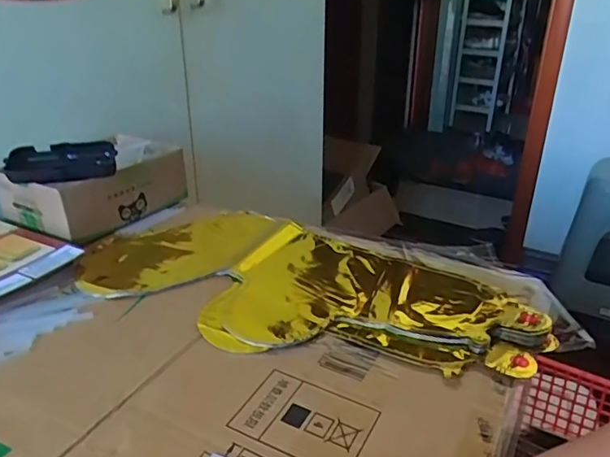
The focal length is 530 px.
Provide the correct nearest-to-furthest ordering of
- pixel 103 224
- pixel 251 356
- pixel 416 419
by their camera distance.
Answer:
pixel 416 419, pixel 251 356, pixel 103 224

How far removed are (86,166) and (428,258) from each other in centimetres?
40.2

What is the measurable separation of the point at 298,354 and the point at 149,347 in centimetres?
12.4

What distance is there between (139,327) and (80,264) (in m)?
0.144

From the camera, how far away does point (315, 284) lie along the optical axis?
529mm

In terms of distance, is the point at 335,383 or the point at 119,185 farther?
the point at 119,185

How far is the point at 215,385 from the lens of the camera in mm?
404

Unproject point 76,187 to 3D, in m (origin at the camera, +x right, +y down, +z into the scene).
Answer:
(-0.252, -0.045, 0.596)

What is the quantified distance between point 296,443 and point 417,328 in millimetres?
163

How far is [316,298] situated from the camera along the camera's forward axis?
50.1cm

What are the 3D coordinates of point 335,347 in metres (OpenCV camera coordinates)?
(0.025, 0.099, 0.441)

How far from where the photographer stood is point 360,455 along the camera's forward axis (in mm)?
348

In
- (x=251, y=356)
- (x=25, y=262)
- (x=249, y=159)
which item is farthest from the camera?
(x=249, y=159)

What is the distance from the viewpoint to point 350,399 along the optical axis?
0.394m

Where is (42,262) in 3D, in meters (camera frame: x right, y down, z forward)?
(-0.265, 0.034, 0.548)

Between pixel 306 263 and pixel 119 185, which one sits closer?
pixel 306 263

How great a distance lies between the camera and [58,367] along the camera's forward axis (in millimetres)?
417

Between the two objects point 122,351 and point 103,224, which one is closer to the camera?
point 122,351

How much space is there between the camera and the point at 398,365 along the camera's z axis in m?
0.426

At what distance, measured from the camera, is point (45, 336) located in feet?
1.503

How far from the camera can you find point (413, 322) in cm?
47.3

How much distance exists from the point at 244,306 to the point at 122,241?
21.4 cm

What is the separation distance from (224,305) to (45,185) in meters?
0.265
